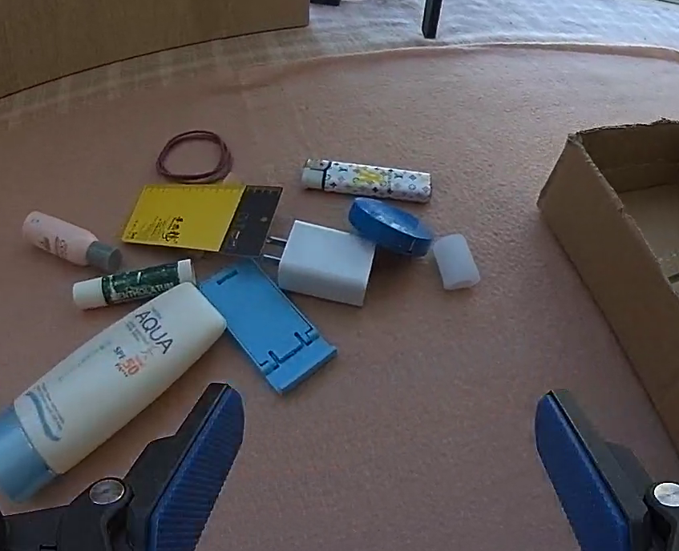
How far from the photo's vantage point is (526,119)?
0.370 metres

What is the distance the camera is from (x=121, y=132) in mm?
334

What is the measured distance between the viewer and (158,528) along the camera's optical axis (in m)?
0.068

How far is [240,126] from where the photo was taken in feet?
1.119

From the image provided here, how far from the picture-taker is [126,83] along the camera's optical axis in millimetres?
370

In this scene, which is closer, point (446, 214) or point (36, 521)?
point (36, 521)

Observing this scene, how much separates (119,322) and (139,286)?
0.027 metres

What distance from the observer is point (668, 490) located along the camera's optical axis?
0.065 meters

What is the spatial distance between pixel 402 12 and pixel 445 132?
0.206 metres

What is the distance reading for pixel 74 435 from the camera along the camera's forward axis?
0.625 ft

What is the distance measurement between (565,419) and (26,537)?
0.106 meters

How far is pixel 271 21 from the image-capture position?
1.368 ft

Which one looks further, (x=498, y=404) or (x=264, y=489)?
(x=498, y=404)

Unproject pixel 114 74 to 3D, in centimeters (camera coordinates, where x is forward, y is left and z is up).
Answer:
(37.8, 20.3, 17.4)

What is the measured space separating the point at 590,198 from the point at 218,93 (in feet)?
0.923

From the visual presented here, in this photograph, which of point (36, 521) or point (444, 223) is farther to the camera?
point (444, 223)

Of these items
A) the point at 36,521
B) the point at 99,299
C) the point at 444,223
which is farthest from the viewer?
the point at 444,223

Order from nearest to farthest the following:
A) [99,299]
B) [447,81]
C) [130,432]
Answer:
[130,432], [99,299], [447,81]

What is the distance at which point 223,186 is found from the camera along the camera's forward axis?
290 mm

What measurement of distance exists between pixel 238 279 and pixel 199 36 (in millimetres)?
271

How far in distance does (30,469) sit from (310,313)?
16.6 cm

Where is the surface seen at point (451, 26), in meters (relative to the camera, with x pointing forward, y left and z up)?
(0.456, -0.112, 0.260)

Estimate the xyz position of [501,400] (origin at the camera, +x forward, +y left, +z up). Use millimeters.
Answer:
(239, -82, -65)
